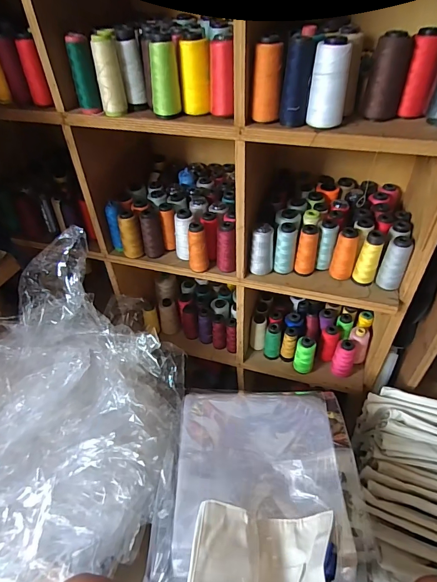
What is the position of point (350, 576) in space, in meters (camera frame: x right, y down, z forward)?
(0.210, 0.454, 0.569)

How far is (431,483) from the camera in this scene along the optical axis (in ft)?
2.492

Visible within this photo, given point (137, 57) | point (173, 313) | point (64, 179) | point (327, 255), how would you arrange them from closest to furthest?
point (137, 57) → point (327, 255) → point (64, 179) → point (173, 313)

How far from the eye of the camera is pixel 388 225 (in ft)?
2.421

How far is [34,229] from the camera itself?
0.952m

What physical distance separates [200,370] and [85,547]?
70.1 centimetres

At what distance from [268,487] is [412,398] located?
40.6 centimetres

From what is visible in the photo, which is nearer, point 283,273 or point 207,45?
point 207,45

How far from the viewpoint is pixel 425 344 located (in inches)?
31.52

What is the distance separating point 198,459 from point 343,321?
0.527 meters

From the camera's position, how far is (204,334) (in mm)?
1032

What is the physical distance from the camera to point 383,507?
2.410 feet

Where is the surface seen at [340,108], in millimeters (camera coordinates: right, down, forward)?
(184, -276, 541)

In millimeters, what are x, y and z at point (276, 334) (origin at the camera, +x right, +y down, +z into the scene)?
(154, 117, 961)

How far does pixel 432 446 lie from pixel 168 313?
2.371 feet

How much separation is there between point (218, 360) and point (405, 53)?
31.58 inches

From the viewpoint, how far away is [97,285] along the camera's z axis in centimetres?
132.4

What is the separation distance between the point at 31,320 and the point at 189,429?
40.2 cm

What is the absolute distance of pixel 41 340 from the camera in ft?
2.424

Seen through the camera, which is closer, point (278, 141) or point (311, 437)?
point (278, 141)

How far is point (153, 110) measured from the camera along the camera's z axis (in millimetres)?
614

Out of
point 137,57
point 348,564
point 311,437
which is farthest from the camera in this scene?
point 311,437

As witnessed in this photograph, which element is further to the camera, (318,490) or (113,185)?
(113,185)
